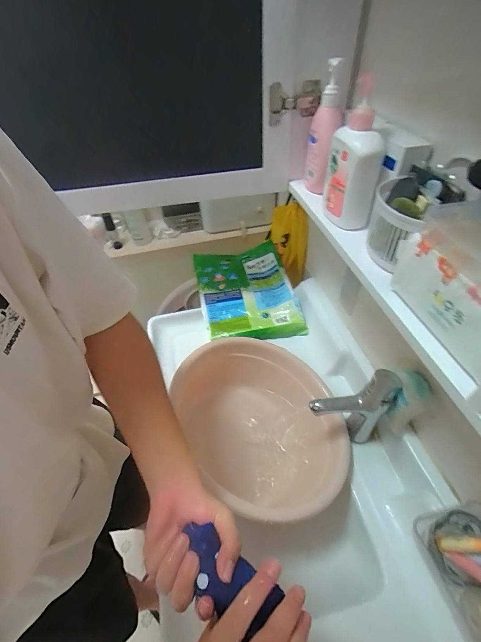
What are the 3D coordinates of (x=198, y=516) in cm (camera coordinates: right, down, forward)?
(-4.7, 21.8, 33.8)

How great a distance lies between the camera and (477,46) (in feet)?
0.915

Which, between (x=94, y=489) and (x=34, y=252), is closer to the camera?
(x=34, y=252)

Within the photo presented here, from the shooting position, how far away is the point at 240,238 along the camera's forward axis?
105.2 centimetres

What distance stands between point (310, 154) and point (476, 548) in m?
0.604

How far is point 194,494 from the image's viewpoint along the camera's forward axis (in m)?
0.355

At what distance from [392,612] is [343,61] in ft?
2.606

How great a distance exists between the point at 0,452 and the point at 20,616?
0.310 meters

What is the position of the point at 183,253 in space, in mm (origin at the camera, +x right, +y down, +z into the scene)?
(-194, -229, 1024)

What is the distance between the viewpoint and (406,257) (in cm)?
34.2

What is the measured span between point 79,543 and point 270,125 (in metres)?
0.727

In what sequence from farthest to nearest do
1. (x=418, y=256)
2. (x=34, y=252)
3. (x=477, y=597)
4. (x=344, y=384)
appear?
1. (x=344, y=384)
2. (x=477, y=597)
3. (x=418, y=256)
4. (x=34, y=252)

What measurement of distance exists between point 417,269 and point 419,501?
415 mm

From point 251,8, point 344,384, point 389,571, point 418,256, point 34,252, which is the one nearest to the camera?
point 34,252

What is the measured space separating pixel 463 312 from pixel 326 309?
19.48 inches

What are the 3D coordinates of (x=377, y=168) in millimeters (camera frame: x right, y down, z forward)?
(186, -207, 410)

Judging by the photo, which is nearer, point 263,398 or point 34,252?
point 34,252

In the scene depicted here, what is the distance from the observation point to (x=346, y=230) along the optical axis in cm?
47.8

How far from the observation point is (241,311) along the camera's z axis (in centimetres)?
82.3

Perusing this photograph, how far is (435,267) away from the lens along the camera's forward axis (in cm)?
30.1

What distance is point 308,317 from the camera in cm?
80.1

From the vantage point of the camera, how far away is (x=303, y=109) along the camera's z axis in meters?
0.499

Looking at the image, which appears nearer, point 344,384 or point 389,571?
point 389,571
